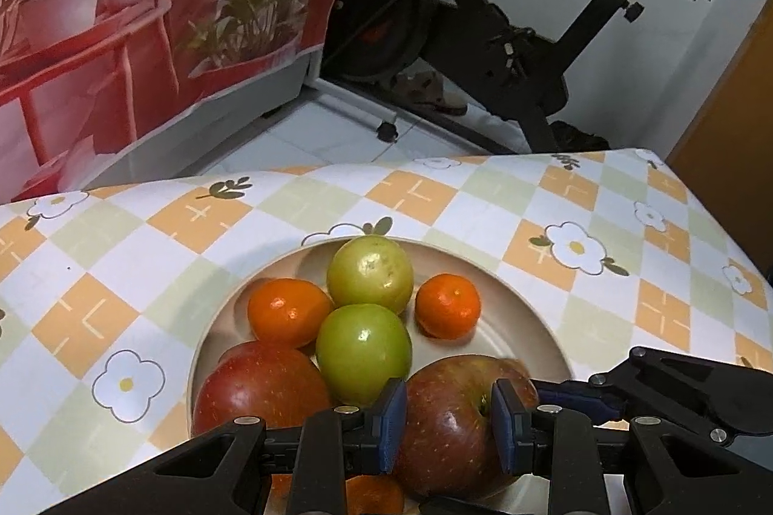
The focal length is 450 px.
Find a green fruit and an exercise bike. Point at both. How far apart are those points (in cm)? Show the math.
Green fruit: at (370, 268), depth ≈ 22.5 cm
Exercise bike: at (390, 17), depth ≈ 103.0 cm
Difference across the image ≈ 69.4 cm
Depth difference = 103.0 - 22.5 = 80.5 cm
Total distance = √(difference across the image² + depth difference²) = √(69.4² + 80.5²) = 106.3 cm
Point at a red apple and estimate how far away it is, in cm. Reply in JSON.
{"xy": [448, 451], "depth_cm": 15.2}
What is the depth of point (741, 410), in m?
0.154
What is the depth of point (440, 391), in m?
0.163
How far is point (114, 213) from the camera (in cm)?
24.9
